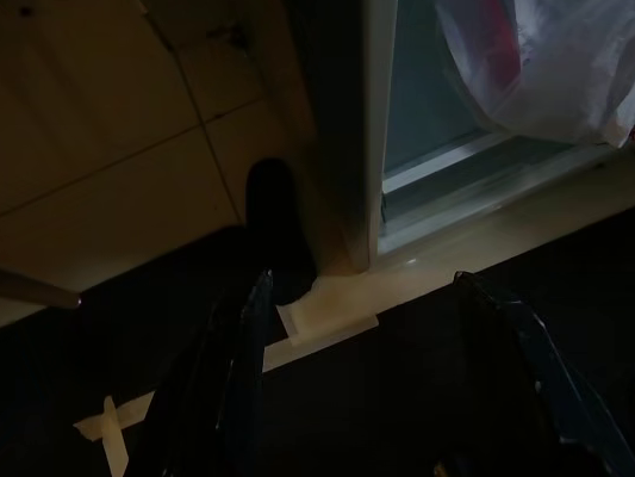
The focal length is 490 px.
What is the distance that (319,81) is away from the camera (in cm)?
17.3

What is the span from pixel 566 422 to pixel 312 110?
5.93 inches

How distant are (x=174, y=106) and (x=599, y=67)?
0.667 m

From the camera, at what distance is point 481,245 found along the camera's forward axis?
0.706 meters

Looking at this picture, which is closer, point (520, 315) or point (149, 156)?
point (520, 315)

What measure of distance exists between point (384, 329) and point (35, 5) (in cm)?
85.2

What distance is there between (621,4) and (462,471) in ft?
1.937

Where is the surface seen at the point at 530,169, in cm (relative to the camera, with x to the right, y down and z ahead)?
(27.6, -8.9, 61.2)

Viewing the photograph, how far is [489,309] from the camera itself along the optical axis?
0.303 ft

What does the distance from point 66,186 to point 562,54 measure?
0.759 m

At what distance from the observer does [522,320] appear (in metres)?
0.084

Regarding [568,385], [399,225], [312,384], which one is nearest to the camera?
[568,385]

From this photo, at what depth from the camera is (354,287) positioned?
715 millimetres

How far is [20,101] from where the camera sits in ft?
2.764

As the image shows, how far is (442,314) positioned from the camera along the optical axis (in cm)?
69.4

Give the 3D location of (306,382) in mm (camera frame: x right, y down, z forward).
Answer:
(-15, 206, 696)

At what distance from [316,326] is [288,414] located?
0.426 feet

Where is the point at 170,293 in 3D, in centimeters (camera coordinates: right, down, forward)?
(-22.4, 8.4, 74.0)

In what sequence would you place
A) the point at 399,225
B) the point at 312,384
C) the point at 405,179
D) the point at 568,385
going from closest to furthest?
the point at 568,385 → the point at 405,179 → the point at 399,225 → the point at 312,384

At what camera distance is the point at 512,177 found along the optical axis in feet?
1.990

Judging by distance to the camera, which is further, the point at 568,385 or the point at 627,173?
the point at 627,173

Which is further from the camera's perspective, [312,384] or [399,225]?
[312,384]

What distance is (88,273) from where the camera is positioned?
2.495 ft
